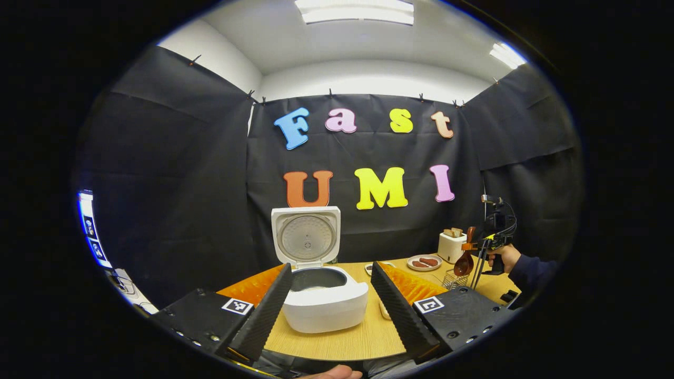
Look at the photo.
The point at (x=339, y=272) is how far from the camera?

523 millimeters.

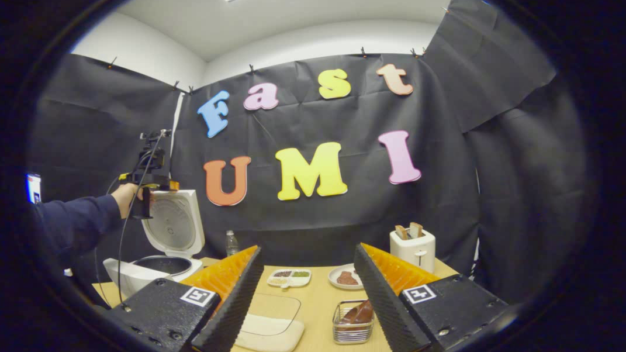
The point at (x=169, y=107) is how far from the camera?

1072 millimeters.

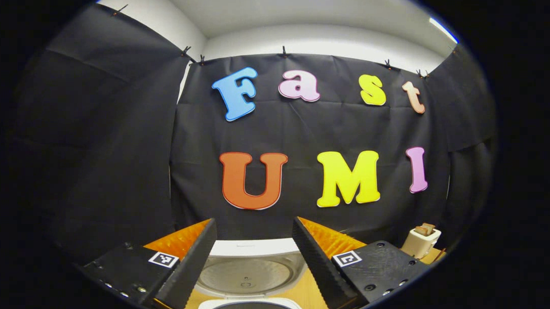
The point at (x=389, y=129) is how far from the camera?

724 millimeters.

